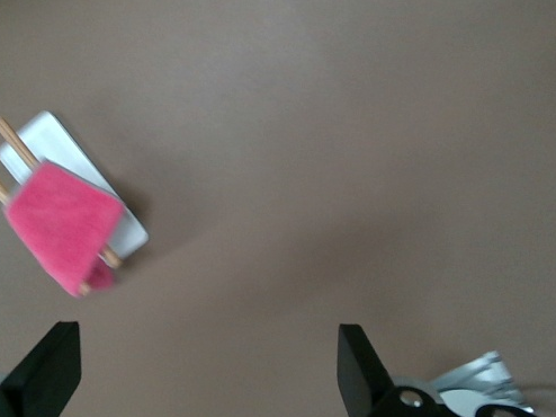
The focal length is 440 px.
**On which side, left or right, of the fingers is the towel at column 60, row 229? Answer in JSON.**
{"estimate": "left"}

**if the hand moves 60cm straight ahead, does it still fall short of the towel at column 60, row 229
Answer in JSON.**
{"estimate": false}

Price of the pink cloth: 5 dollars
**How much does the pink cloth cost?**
5 dollars

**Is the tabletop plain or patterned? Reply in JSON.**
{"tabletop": "plain"}

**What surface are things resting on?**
They are on a plain, smooth, brownish-grey surface.

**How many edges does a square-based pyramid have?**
Eight edges

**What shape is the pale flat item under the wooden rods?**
Rectangular with rounded corners

